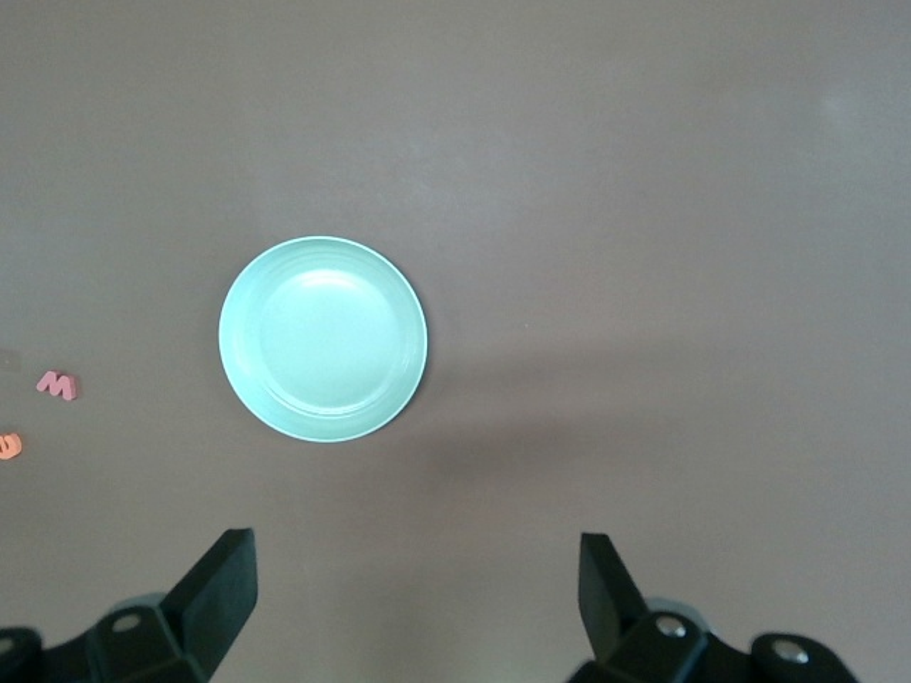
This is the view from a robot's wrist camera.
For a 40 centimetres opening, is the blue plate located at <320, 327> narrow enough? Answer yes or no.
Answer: yes
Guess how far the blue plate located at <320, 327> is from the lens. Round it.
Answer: roughly 54 centimetres
